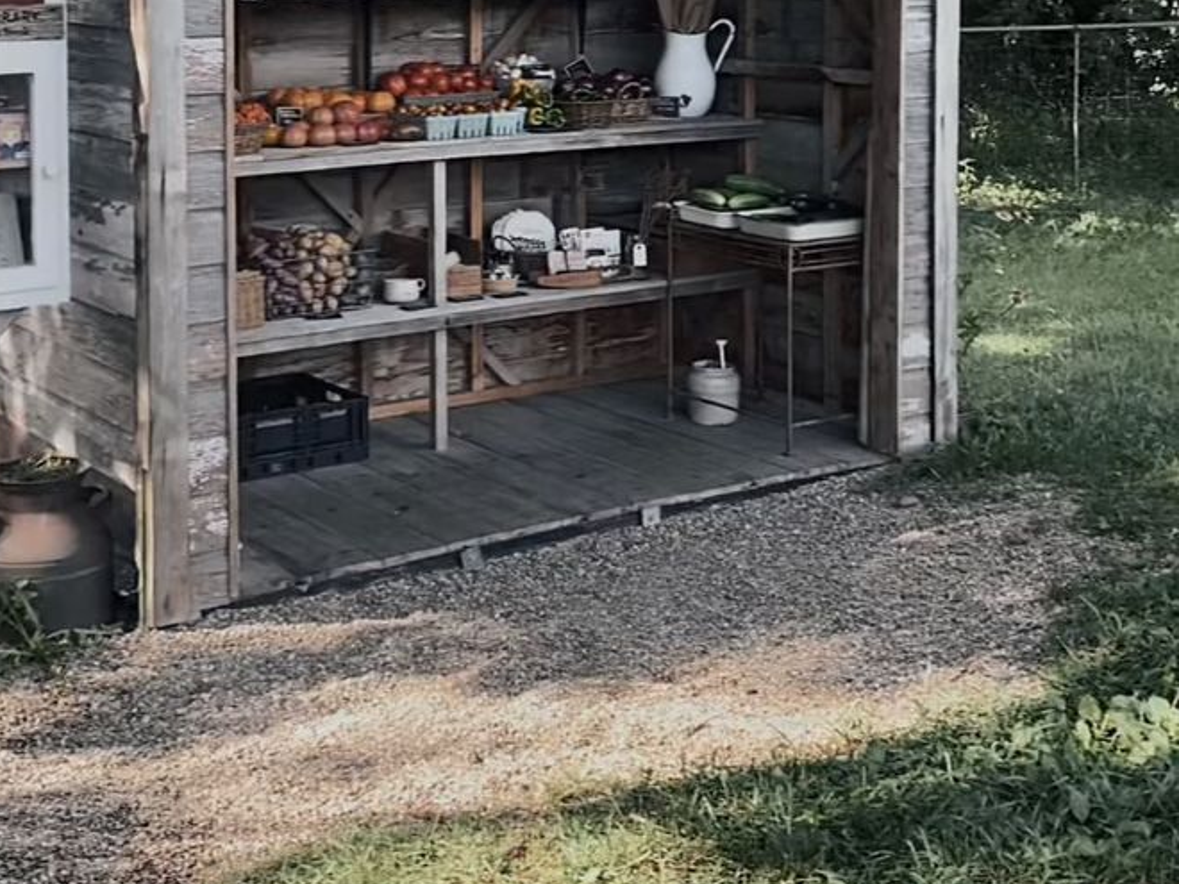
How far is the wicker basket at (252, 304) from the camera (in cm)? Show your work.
Endpoints: (250, 270), (250, 330)
Physical span ≈ 19.8 cm
Span in the image = 330 - 270 = 60 px
Focal length ≈ 1930 px
Distance = focal length · physical span / span in the image = 1930 · 19.8 / 60 = 636.9 cm
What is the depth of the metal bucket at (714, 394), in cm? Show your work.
Endpoints: (710, 360), (710, 428)
Physical span ≈ 26.3 cm
Span in the image = 428 - 360 = 68 px
Distance = focal length · physical span / span in the image = 1930 · 26.3 / 68 = 746.5 cm
